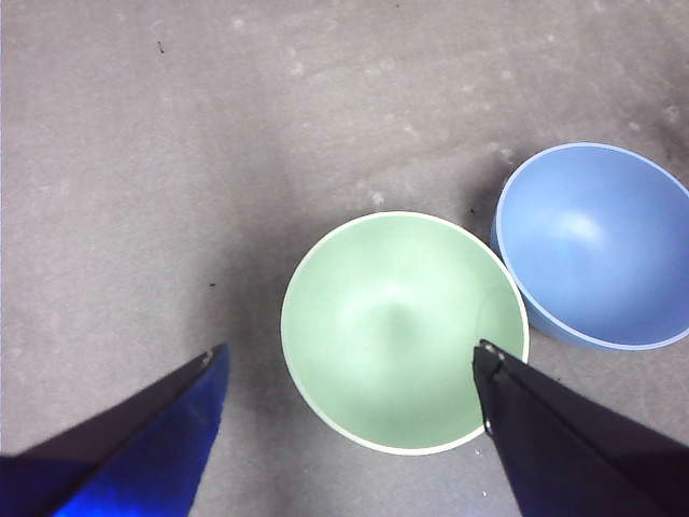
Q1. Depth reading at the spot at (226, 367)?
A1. 11.9 cm

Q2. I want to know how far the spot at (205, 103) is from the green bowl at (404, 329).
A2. 27.9 cm

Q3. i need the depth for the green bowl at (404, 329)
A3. 36.4 cm

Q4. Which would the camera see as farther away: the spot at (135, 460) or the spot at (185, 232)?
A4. the spot at (185, 232)

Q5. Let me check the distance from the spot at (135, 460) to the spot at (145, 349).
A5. 31.7 cm

